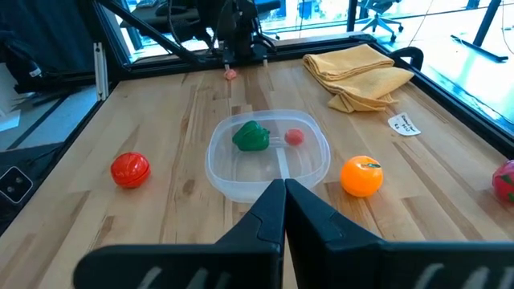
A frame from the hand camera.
Q: Let's figure out how wide the orange fruit is. Answer in a sentence.
A: Side to side, the width of the orange fruit is about 5.3 cm.
Q: If I'm looking through this camera, how far away is the orange fruit? Answer in a sentence.
A: The orange fruit has a depth from the camera of 32.5 cm.
Q: I'd like to know the distance between the orange fruit located at x=362, y=176 and the white tag located at x=405, y=124. Answer in a sentence.
A: The direct distance between the orange fruit and the white tag works out to 20.6 cm.
Q: Depth of the white tag from the viewer? Answer in a sentence.
A: The white tag has a depth from the camera of 46.4 cm.
